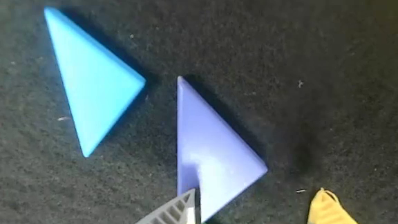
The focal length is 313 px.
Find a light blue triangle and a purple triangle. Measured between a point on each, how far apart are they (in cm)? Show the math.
Light blue triangle: pixel (92, 77), depth ≈ 9.7 cm
Purple triangle: pixel (211, 158), depth ≈ 11.2 cm
Gap in the image plane ≈ 4.4 cm
Depth gap = 11.2 - 9.7 = 1.5 cm
Total distance = √(gap in the image plane² + depth gap²) = √(4.4² + 1.5²) = 4.6 cm
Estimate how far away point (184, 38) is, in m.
0.10
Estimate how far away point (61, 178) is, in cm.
12.0
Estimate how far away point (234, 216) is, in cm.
13.0
